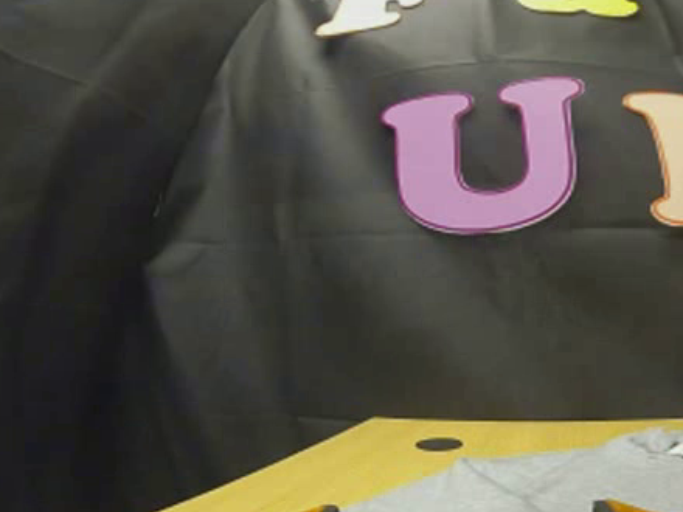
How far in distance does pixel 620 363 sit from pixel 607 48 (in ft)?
1.835

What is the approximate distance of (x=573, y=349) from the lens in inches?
22.52

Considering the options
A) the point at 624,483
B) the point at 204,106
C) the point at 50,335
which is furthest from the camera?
the point at 204,106

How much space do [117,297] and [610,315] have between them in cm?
67.7

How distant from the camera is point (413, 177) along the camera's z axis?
2.228 ft

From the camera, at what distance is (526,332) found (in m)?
0.595

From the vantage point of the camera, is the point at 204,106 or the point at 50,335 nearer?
the point at 50,335

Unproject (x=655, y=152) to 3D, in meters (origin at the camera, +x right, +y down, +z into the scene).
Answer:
(0.426, -0.183, 0.584)

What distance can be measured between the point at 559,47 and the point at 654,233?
373 millimetres

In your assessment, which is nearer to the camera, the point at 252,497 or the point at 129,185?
the point at 252,497

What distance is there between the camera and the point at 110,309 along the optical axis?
2.134ft

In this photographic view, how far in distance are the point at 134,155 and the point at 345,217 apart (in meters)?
0.337

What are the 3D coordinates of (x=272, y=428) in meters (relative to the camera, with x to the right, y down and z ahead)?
(-0.113, 0.283, 0.693)

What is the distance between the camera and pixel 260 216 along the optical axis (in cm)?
75.3

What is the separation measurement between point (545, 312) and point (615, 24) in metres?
0.570

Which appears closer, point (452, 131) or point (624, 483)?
point (624, 483)

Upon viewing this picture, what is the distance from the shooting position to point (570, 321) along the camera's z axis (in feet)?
1.905

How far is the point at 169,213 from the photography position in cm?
75.6

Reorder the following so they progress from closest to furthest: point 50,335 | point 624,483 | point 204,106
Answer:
1. point 624,483
2. point 50,335
3. point 204,106

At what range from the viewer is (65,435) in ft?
1.782

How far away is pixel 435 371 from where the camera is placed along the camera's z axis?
62.9 cm

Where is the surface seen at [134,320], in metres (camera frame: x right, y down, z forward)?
(-0.315, 0.095, 0.695)

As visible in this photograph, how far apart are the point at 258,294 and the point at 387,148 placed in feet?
0.999
